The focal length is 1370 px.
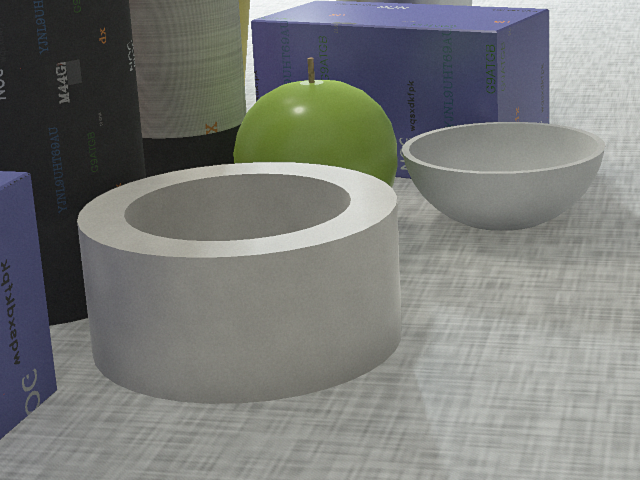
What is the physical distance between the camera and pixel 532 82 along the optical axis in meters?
0.648

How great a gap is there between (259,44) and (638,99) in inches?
9.38

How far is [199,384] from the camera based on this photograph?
0.424 meters

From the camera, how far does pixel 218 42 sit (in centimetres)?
58.3

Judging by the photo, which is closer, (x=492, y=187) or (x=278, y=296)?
(x=278, y=296)

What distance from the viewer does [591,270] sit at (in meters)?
0.520

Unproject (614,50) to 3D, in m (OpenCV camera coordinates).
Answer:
(0.197, -0.127, 0.920)

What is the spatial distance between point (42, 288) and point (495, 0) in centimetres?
78.9

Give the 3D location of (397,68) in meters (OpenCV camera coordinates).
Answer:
(0.036, -0.080, 0.636)

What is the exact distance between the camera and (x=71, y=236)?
48.7 centimetres

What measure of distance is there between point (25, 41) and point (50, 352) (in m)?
0.107

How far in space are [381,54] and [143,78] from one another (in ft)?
0.394

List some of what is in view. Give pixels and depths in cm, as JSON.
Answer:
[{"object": "bowl", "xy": [504, 190], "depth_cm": 54.2}]

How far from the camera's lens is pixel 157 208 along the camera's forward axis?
1.587 feet

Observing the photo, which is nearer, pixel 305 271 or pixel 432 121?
pixel 305 271

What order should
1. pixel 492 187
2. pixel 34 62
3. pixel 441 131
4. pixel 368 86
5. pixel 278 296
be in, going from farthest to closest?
pixel 368 86 → pixel 441 131 → pixel 492 187 → pixel 34 62 → pixel 278 296

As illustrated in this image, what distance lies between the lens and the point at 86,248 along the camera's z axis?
44.0 cm

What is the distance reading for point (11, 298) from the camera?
40.9 centimetres
